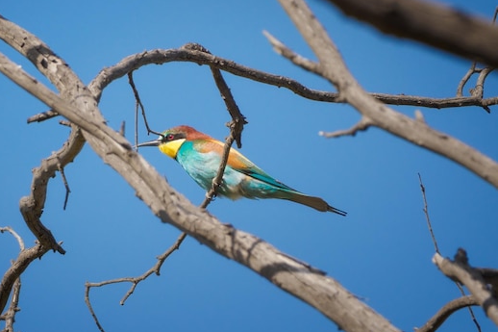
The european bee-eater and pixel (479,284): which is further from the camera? The european bee-eater.
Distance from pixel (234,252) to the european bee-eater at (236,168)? About 0.538 m.
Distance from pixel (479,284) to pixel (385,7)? About 0.214 m.
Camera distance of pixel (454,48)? About 0.581 m.
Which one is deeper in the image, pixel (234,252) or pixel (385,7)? Pixel (234,252).
